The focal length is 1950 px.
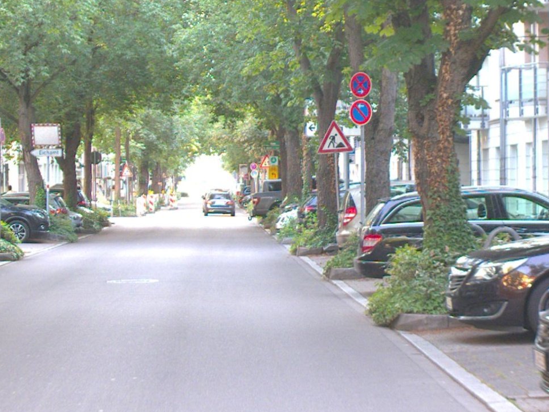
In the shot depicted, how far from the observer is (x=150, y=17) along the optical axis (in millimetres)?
61567

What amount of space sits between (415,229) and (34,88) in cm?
3555

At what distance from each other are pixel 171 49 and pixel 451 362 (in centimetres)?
4471

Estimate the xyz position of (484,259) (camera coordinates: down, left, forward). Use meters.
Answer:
(0.51, -2.00, 18.63)

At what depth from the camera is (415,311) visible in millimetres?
20725

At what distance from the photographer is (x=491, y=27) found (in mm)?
21357

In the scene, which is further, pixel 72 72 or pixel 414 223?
pixel 72 72

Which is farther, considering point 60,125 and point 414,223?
point 60,125

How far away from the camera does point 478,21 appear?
2142cm

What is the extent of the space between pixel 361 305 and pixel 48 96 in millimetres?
37689

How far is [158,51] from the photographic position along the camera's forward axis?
61.0m

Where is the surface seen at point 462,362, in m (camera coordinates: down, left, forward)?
(1.35, -1.63, 16.96)

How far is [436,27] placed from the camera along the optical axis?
21.7 metres

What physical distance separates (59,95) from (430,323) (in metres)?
42.8

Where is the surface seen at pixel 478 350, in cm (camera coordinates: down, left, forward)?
(132, -188, 1813)

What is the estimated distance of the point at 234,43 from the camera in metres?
58.3

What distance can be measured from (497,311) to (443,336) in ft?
5.07

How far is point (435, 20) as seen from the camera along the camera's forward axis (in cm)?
2190

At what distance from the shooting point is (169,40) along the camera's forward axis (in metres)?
67.3

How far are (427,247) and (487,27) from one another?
2.51m
